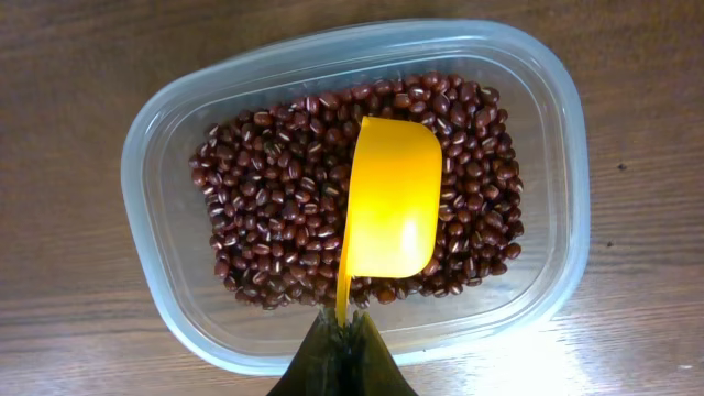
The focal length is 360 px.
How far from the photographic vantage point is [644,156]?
18.8 centimetres

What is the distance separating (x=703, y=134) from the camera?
18.4 cm

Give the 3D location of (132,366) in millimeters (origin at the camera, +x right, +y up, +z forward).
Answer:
(-138, -109, 226)

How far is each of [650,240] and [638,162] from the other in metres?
0.045

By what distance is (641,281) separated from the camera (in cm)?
20.0

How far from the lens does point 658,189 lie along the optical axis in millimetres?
191

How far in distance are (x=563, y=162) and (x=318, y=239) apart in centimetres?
13.5

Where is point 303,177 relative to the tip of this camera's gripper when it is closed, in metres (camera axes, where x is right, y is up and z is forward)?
(-0.019, 0.043, 0.055)

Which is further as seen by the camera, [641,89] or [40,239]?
[40,239]

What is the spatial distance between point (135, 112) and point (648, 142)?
276 millimetres

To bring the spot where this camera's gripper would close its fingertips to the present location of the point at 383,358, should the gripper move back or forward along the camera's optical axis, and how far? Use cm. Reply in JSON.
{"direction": "back", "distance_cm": 2.8}

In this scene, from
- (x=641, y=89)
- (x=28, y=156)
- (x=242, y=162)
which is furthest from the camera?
(x=28, y=156)

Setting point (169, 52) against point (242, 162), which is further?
point (169, 52)

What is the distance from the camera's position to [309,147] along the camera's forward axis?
148mm

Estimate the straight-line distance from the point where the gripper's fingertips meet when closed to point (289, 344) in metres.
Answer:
0.140

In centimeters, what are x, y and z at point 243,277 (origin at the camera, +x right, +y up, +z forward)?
(-4.7, -3.6, 16.1)

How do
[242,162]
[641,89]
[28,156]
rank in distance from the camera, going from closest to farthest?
[242,162], [641,89], [28,156]

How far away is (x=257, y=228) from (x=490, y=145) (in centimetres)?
10.4

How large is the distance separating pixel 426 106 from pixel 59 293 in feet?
0.795

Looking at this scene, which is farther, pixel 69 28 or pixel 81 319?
pixel 81 319

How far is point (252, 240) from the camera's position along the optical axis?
155mm

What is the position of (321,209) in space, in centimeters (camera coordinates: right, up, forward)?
(-1.1, -0.5, 15.0)

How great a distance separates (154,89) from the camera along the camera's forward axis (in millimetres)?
193

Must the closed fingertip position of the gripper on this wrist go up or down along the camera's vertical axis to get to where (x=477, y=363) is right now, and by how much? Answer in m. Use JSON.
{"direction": "down", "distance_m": 0.066}

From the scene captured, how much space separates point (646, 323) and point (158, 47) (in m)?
0.314

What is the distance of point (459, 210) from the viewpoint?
0.153 m

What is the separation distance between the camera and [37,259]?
0.215 metres
